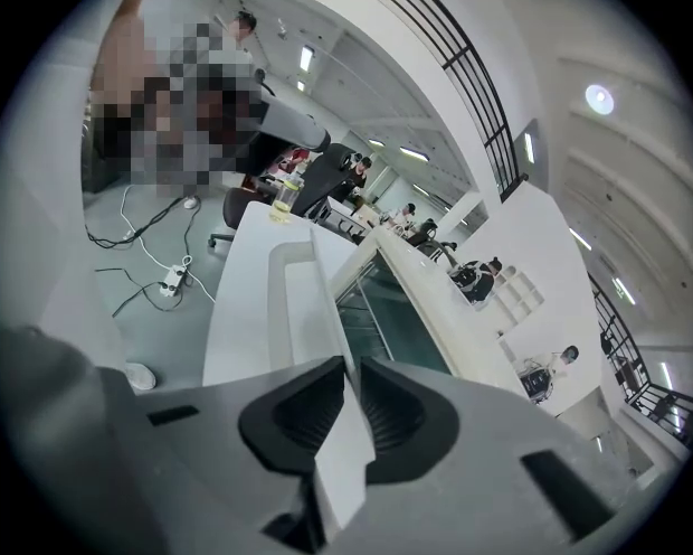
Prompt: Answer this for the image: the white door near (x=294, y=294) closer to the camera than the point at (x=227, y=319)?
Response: nope

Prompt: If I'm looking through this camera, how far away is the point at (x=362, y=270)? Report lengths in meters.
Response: 0.27 meters

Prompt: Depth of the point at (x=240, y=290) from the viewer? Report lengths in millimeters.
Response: 336 millimeters

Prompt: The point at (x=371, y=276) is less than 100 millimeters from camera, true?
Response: nope

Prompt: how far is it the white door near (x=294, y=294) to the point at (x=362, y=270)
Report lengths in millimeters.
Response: 218 millimeters

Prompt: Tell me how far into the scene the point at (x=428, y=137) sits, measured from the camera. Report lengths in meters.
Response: 2.62 meters

